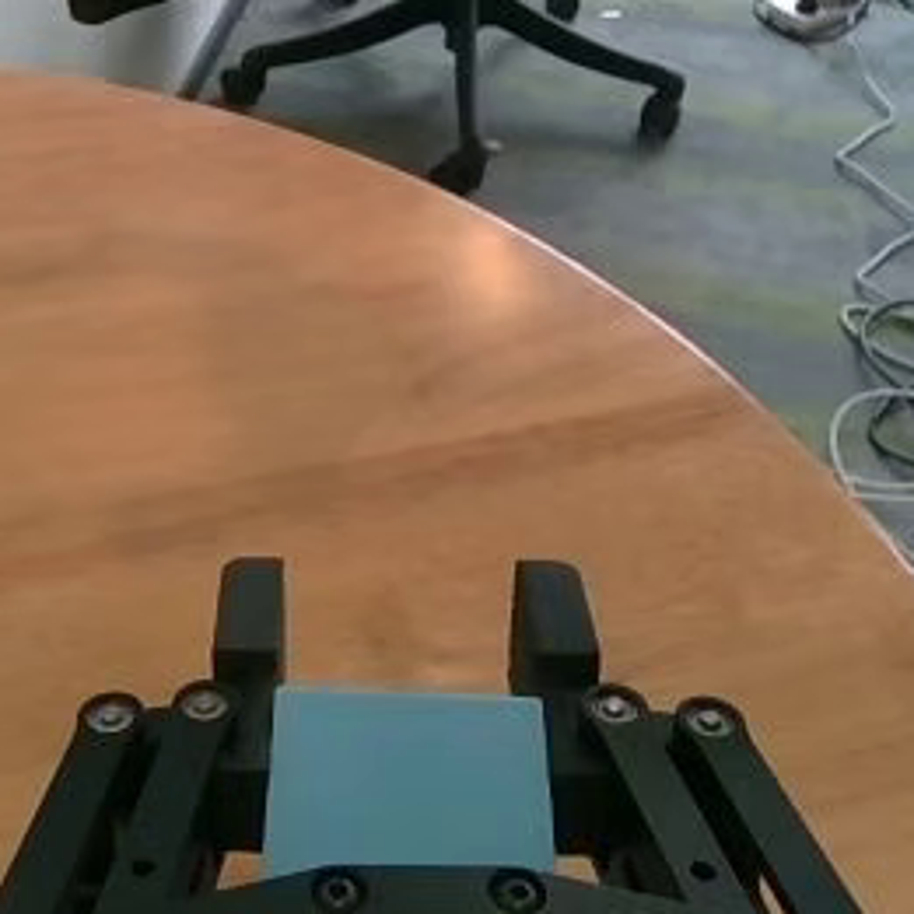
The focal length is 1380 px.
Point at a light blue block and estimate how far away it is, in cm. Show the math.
Position in the image: (379, 779)
Edge pixels: (271, 780), (548, 780)
Apparent size = 548 - 271 = 277 px
Actual size: about 2.6 cm
Distance = focal length * actual size / apparent size = 1380 * 2.6 / 277 = 13.0 cm
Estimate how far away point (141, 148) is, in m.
0.437
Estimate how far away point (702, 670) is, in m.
0.288
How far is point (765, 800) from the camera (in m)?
0.132
